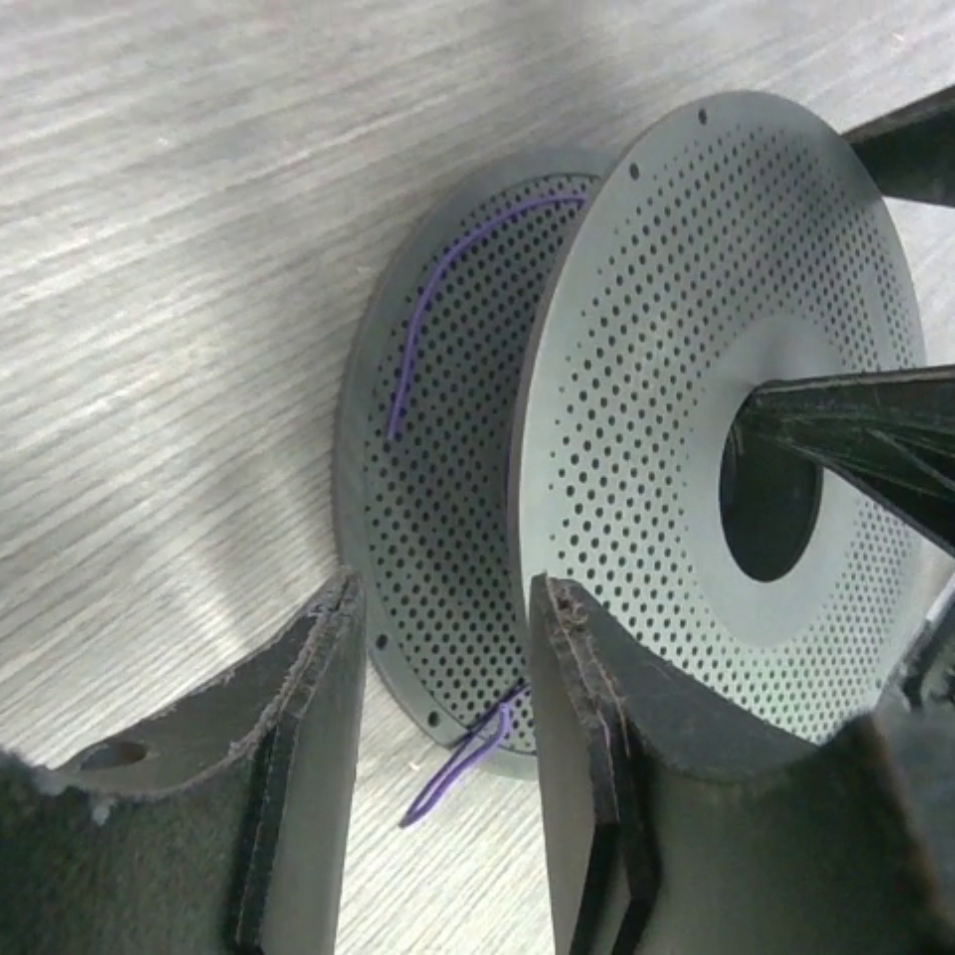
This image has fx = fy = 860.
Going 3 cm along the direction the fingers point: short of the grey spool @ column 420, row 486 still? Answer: yes
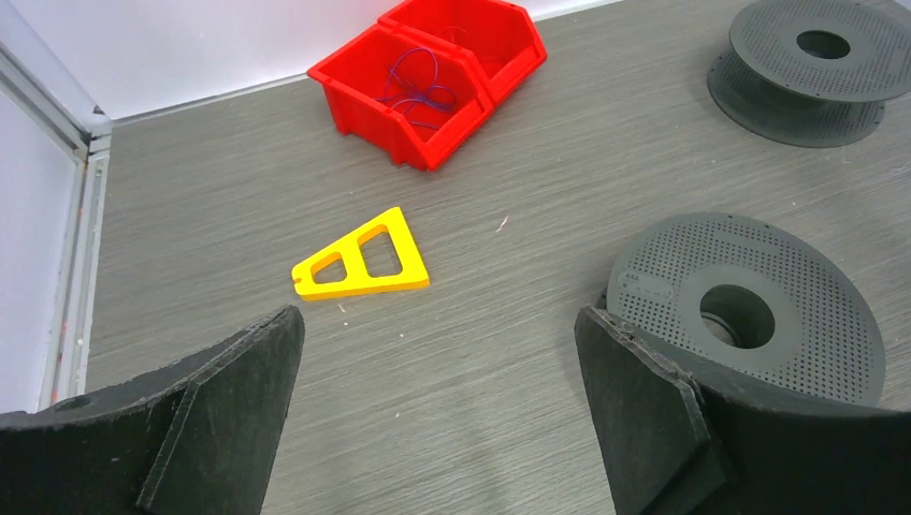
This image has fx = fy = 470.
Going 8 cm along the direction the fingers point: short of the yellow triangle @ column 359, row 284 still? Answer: yes
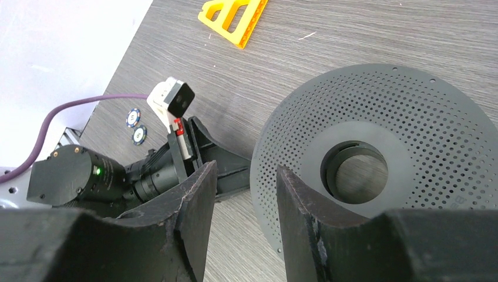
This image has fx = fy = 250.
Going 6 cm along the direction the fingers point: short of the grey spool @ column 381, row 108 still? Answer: yes
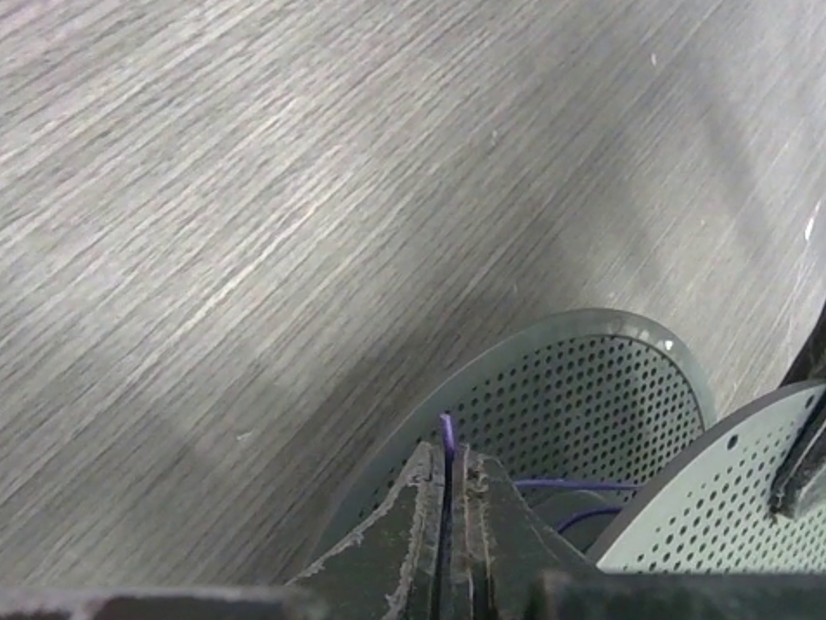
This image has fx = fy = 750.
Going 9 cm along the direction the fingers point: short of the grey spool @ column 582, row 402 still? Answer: no
